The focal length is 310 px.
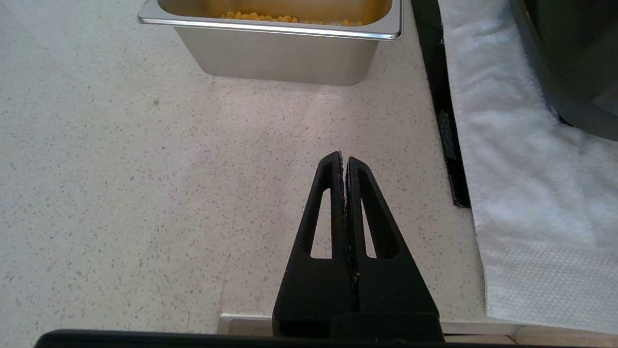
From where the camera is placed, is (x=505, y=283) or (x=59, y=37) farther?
(x=59, y=37)

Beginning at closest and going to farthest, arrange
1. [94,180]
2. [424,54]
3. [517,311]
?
1. [517,311]
2. [94,180]
3. [424,54]

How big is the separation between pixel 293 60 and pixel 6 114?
33.8cm

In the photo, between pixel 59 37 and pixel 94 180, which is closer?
pixel 94 180

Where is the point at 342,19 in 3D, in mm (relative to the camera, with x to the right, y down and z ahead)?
(41, -206, 402)

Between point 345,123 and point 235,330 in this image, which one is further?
point 345,123

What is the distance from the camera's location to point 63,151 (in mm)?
329

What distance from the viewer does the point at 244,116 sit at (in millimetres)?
342

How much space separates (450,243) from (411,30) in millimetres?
281

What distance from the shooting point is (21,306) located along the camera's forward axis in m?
0.26

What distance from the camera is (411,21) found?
41.2 cm

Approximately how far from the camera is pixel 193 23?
0.916 ft

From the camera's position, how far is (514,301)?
0.25 metres

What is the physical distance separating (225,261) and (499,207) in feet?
0.82

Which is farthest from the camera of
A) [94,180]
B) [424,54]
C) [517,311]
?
[424,54]

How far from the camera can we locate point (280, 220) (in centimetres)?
28.6

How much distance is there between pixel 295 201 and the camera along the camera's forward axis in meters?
0.29

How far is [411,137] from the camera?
1.061 feet

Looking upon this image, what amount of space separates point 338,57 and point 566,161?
0.795 ft

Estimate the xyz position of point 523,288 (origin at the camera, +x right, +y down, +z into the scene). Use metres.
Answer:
(0.172, 0.089, 0.251)

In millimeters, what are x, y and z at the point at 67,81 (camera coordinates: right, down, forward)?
(-297, -119, 377)

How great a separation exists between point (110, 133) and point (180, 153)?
89mm

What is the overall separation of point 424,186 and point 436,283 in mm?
89
